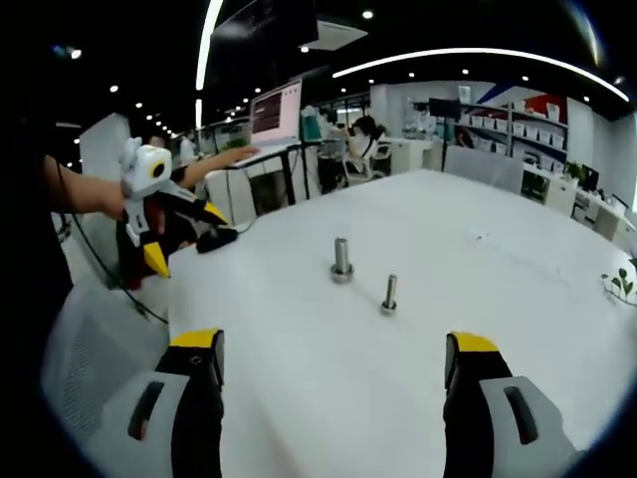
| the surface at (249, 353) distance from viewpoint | 21.3 cm. |
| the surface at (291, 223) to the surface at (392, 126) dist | 386.9 cm. |
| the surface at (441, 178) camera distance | 80.3 cm. |
